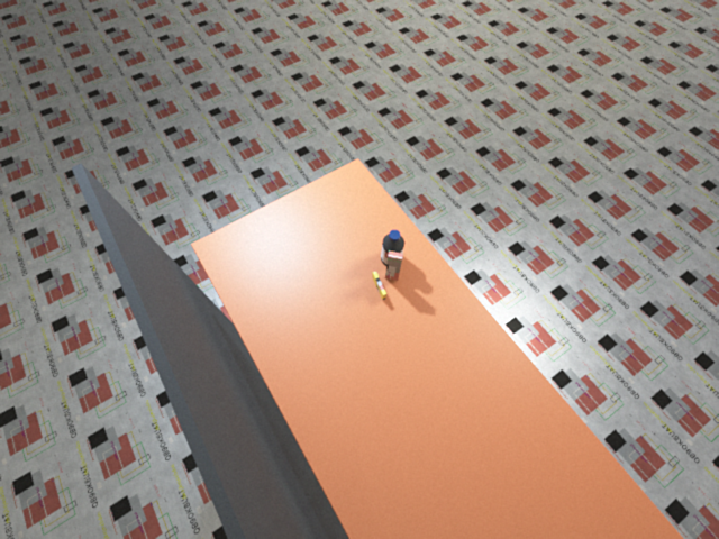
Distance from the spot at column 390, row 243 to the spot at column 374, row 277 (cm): 11.2
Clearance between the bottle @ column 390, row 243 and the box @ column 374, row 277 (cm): 4.5
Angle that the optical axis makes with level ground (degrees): 64
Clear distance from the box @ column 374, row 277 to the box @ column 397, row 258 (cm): 2.3
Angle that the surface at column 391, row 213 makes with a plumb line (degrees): 90
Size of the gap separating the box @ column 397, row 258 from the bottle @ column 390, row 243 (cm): 2.0
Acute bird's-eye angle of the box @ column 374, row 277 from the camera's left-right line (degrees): 69
